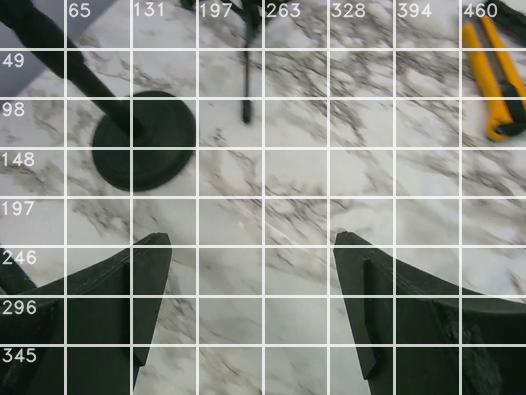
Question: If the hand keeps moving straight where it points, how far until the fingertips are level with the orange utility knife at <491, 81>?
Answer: 173 mm

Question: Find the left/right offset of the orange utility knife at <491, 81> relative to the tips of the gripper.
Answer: right by 202 mm

